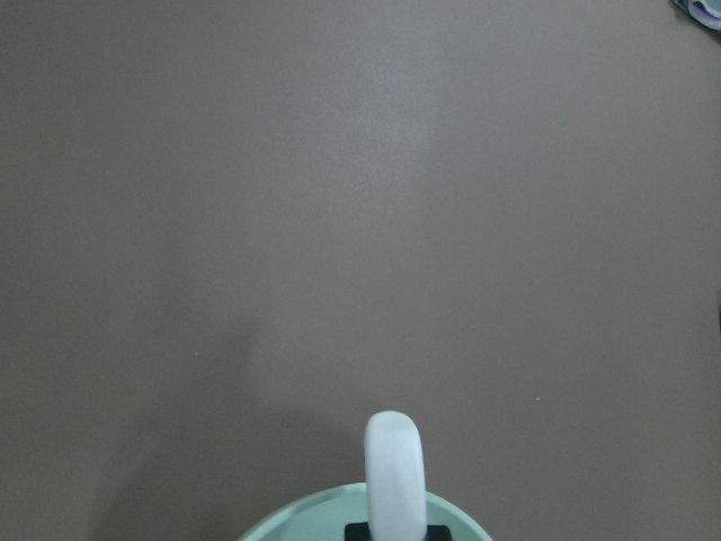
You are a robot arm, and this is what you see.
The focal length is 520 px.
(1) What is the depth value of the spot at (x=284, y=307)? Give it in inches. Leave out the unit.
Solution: 9.5
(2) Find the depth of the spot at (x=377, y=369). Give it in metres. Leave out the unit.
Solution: 0.254
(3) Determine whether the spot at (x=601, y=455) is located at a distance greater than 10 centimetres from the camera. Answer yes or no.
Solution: yes
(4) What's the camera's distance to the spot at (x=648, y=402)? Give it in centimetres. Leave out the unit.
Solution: 31.9
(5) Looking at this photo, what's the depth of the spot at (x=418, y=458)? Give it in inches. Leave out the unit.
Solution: 5.6
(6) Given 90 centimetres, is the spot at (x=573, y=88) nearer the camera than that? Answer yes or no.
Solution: yes
